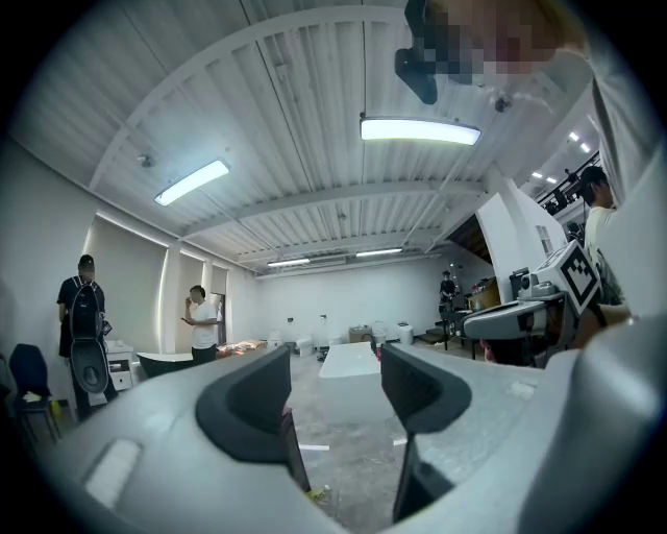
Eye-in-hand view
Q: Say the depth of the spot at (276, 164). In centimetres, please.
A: 155.5 cm
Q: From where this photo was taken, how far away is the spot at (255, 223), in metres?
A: 2.698 m
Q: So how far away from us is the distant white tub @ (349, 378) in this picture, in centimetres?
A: 136.8 cm
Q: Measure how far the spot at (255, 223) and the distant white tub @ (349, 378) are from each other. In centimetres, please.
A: 285.1 cm
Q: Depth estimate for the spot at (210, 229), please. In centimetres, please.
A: 227.0 cm
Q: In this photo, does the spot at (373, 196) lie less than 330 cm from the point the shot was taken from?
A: yes
